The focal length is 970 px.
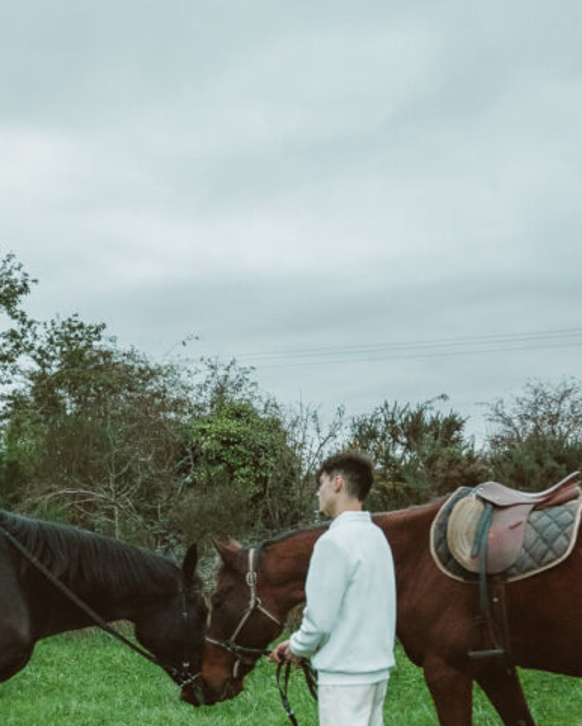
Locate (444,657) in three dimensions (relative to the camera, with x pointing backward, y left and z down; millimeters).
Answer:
(-5238, -841, 1621)

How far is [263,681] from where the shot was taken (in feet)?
34.0

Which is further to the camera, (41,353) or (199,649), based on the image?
(41,353)

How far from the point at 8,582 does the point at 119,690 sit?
4.86 meters

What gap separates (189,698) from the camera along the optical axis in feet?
19.2

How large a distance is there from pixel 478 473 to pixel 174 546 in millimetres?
4821

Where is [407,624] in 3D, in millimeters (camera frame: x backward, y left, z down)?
(-5370, -657, 1474)

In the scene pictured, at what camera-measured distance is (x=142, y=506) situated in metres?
15.4

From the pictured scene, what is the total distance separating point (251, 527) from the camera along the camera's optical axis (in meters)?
15.0

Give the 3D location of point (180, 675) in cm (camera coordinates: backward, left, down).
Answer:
(-601, 71, 201)

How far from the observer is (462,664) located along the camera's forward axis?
522cm

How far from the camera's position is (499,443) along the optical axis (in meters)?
14.9

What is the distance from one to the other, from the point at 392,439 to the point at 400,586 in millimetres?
9617

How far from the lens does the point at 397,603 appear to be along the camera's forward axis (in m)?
5.37

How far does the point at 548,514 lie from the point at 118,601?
2.61m

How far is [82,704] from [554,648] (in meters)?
5.27

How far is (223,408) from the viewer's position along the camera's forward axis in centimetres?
1645

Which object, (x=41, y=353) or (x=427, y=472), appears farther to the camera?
(x=41, y=353)

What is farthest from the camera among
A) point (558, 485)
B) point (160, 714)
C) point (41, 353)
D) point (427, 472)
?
point (41, 353)

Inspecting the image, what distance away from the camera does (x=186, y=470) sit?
16.1 meters

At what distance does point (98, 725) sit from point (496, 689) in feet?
13.3

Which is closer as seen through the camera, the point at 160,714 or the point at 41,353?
the point at 160,714

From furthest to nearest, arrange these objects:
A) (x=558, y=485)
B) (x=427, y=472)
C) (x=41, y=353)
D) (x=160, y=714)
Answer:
1. (x=41, y=353)
2. (x=427, y=472)
3. (x=160, y=714)
4. (x=558, y=485)
